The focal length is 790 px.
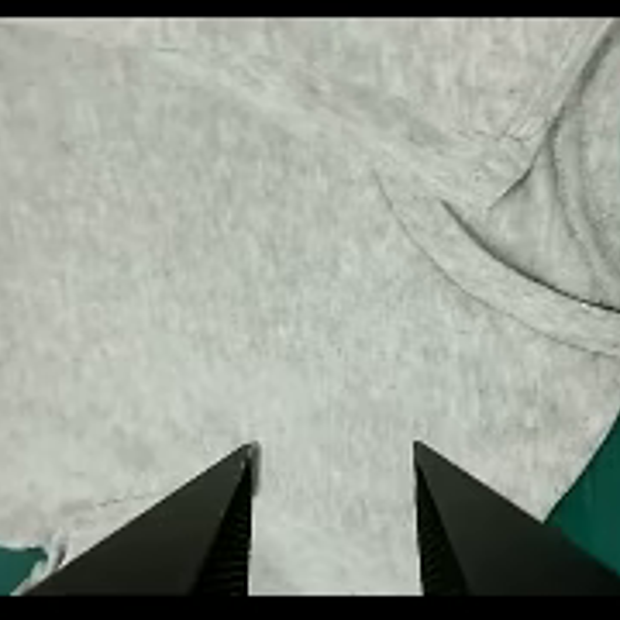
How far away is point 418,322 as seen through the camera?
12.12 inches

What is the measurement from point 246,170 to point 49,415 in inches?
5.93

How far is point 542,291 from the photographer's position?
290 mm

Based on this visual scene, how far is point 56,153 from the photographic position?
32.7cm

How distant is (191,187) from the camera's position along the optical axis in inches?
12.48

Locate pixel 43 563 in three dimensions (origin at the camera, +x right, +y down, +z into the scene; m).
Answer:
(-0.133, 0.126, 0.384)

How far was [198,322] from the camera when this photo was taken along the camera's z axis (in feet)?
1.09

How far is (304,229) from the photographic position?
310mm

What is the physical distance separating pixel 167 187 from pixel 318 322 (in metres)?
0.08

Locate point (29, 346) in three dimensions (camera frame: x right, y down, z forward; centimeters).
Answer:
(-12.8, 1.6, 35.6)

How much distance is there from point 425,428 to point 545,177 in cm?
10.7

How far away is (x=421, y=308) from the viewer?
1.004 feet

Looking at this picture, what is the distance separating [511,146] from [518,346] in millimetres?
74

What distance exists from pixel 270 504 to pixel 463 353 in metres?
0.11

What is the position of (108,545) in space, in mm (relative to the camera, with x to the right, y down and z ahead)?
(-30, 35, 116)

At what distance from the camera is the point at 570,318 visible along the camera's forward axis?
0.29 m

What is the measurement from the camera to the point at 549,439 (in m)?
0.30

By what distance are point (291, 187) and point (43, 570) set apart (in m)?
0.23
